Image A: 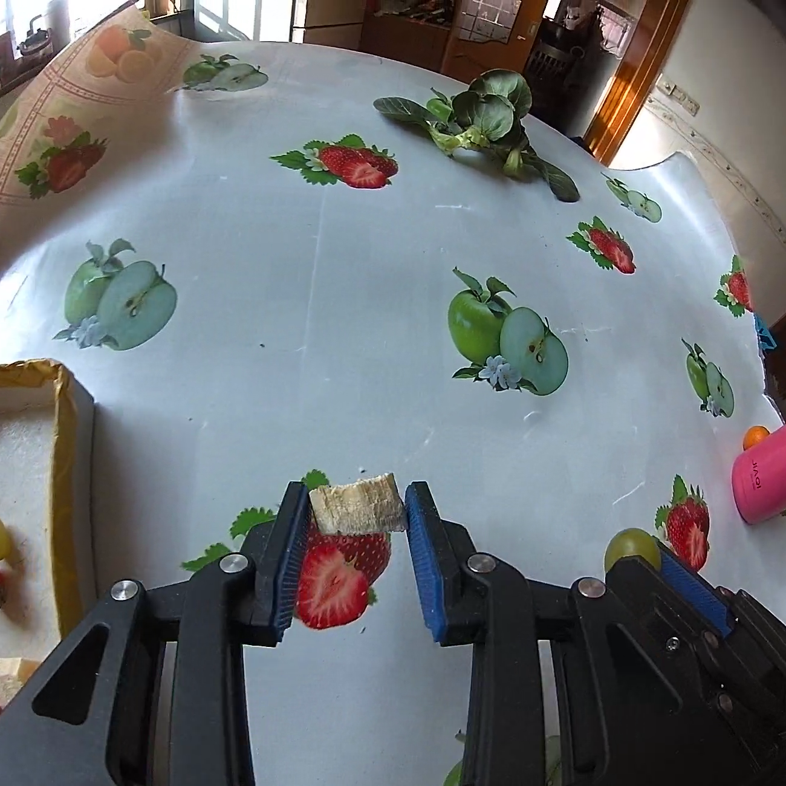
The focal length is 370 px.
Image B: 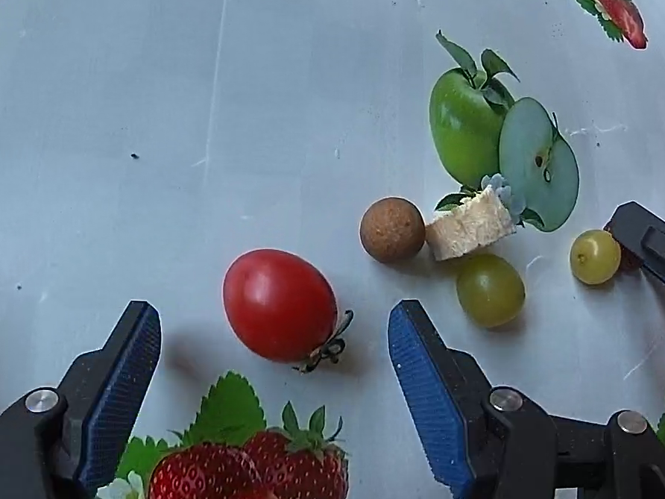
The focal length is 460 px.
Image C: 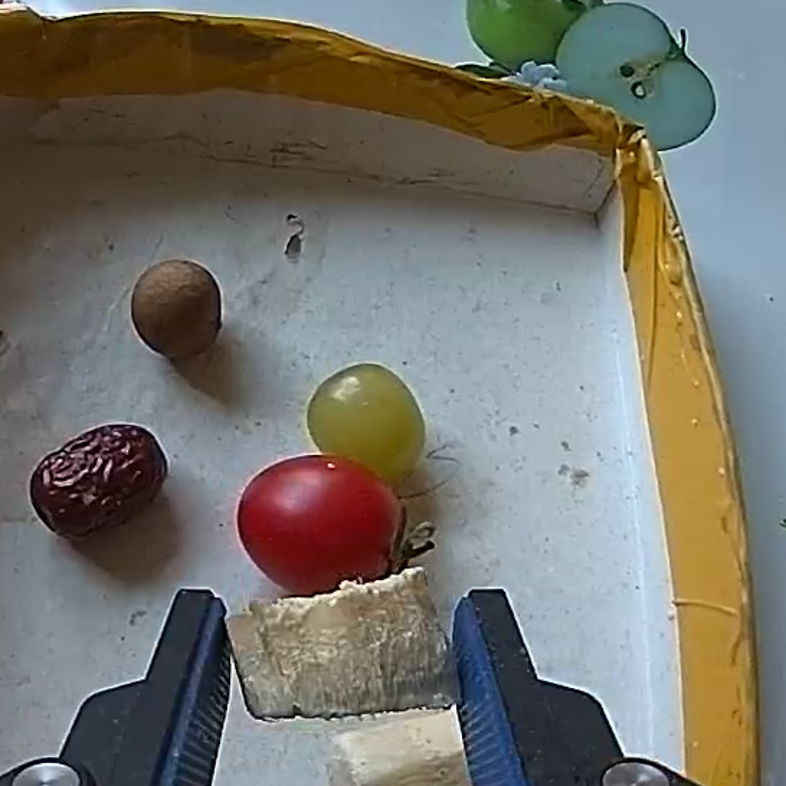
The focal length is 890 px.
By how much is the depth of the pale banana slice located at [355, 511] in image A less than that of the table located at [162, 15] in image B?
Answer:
1.9 inches
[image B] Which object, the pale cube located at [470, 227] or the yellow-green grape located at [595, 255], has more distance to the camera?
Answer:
The yellow-green grape
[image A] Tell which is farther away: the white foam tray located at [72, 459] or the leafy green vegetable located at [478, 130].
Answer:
The leafy green vegetable
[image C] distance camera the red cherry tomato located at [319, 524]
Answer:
6.8 inches
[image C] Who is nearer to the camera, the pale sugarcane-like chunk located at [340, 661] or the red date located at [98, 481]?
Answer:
The pale sugarcane-like chunk
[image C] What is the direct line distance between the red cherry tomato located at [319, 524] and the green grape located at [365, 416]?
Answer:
1.1 inches
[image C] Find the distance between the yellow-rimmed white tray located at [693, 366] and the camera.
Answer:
7.5 inches
